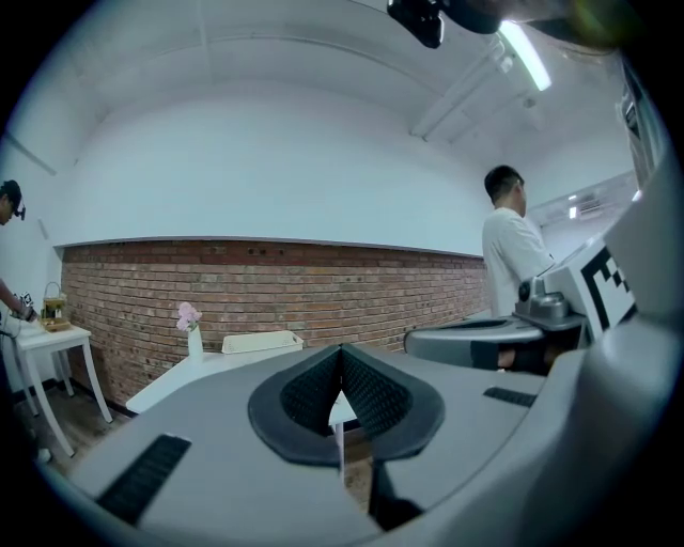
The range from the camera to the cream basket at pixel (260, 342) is 78 cm.
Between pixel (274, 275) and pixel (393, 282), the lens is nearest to pixel (274, 275).
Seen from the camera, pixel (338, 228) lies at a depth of 96 cm.
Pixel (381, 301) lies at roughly 115 cm from the camera.
